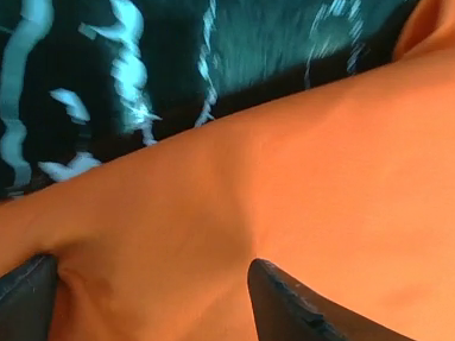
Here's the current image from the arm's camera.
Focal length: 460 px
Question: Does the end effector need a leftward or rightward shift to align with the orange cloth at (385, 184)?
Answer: Right

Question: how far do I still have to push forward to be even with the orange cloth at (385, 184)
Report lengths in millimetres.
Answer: 19 millimetres

